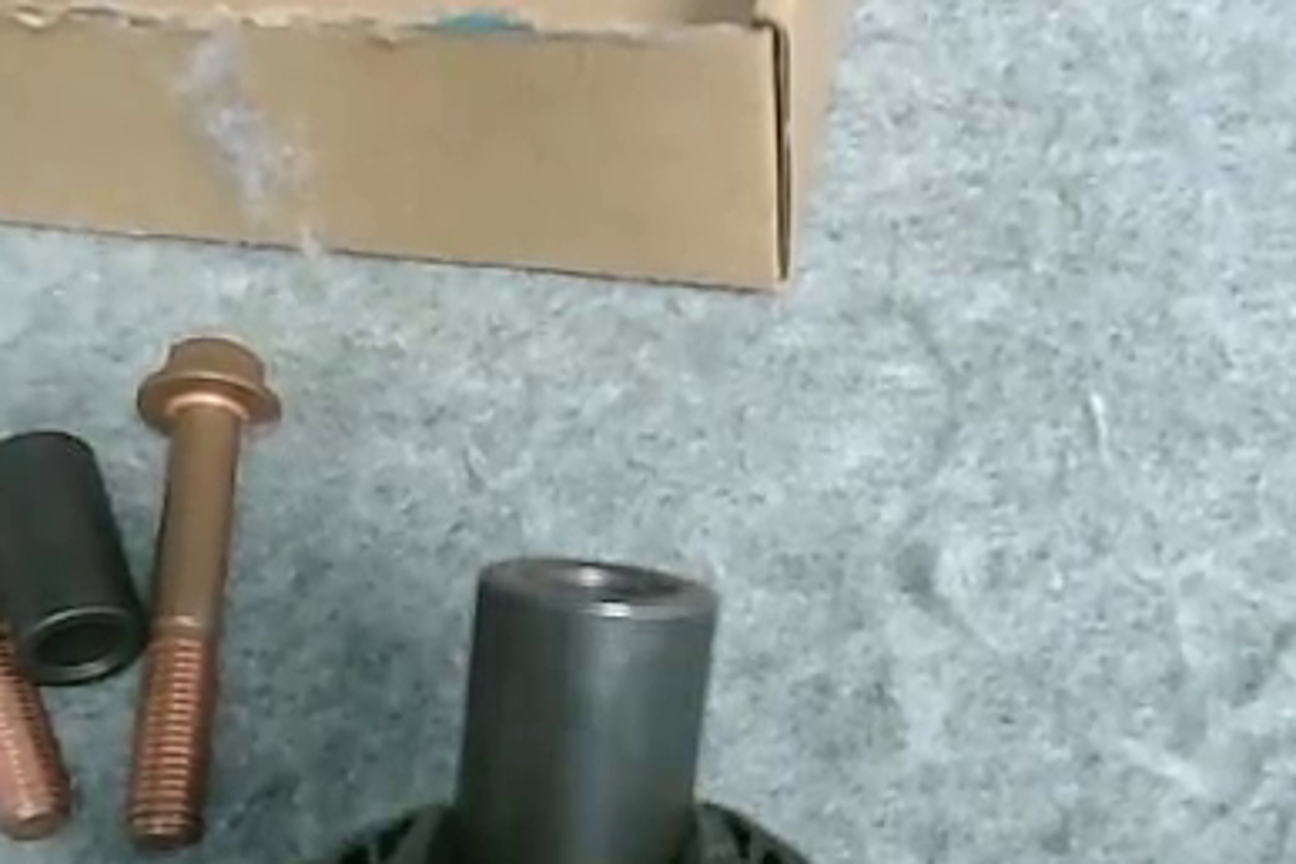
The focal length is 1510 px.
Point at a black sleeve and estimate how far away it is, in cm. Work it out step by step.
Position in the image: (577, 745)
Edges: (456, 797), (686, 822)
Size in pixels = sqrt((686 - 456)^2 + (822 - 797)^2) = 231 px
Physical size ≈ 1.9 cm
Depth = focal length * physical size / size in pixels = 1510 * 1.9 / 231 = 12.4 cm
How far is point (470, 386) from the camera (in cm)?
23.4
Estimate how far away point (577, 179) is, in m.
0.218
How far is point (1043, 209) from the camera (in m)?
0.241
